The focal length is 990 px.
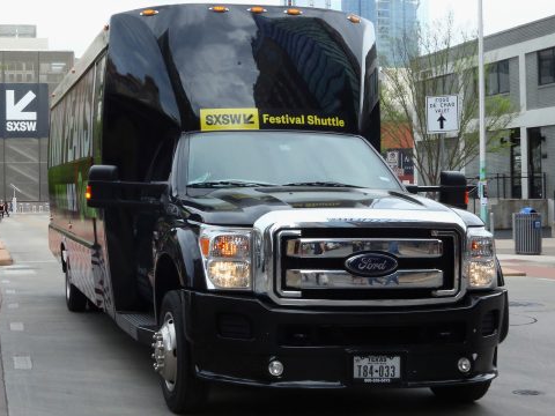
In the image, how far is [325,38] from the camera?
349 inches

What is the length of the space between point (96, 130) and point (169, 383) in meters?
3.22

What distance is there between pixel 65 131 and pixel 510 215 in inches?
1303

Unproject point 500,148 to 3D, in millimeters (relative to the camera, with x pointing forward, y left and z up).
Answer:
(41672, -9390, 2512)

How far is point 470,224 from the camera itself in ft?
21.9

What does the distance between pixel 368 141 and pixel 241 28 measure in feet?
4.98

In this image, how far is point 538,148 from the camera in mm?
44473

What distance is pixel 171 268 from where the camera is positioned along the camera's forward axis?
287 inches

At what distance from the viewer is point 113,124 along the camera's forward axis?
8801mm

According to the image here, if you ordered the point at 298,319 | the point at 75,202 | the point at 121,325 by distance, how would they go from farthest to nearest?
the point at 75,202 > the point at 121,325 > the point at 298,319

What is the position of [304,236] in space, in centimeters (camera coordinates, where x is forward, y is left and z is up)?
(619, -17, -18)

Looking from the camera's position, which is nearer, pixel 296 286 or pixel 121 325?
pixel 296 286

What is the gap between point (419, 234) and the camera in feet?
20.8

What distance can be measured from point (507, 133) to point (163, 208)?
119ft

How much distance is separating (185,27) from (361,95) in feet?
5.51

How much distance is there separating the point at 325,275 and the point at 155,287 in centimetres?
180

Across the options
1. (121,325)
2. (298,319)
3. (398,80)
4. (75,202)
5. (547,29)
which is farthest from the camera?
(547,29)

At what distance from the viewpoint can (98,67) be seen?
9.60 meters

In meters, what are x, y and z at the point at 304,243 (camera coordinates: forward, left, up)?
(6.17, -0.17, -0.22)

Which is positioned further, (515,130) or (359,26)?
(515,130)

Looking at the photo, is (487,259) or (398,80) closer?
(487,259)

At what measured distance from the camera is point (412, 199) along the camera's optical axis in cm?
714

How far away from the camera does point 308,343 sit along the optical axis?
245 inches
